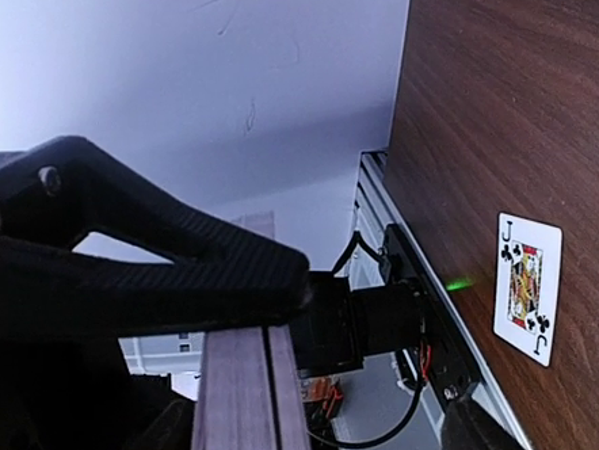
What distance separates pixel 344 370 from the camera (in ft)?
1.221

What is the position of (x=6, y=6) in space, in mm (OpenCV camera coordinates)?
(-306, -215, 368)

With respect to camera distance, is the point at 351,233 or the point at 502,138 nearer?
the point at 502,138

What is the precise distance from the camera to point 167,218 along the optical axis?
97 mm

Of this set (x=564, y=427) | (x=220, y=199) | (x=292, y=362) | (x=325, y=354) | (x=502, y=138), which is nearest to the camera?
(x=292, y=362)

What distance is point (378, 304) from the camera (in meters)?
0.389

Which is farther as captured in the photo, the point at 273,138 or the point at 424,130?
the point at 273,138

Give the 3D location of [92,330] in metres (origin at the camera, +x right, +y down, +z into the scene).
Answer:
(-0.035, 0.018, 0.071)

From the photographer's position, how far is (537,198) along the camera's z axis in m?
0.248

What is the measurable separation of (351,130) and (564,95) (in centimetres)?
33.1

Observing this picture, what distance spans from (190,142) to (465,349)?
14.20 inches

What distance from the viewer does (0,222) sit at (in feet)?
0.260

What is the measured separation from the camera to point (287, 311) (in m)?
0.077

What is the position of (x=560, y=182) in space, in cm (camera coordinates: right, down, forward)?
(14.4, -2.1, 22.6)

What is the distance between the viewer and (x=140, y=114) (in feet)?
1.565

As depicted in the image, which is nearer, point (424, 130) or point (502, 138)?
point (502, 138)

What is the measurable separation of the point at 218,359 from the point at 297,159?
48.6 centimetres

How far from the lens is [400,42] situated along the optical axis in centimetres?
45.7

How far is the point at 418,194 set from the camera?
418mm

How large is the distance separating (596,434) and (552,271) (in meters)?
0.100

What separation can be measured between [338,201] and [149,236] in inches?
19.79

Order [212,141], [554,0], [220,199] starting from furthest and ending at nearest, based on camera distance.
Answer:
[220,199] > [212,141] > [554,0]

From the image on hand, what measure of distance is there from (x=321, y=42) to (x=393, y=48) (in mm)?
79
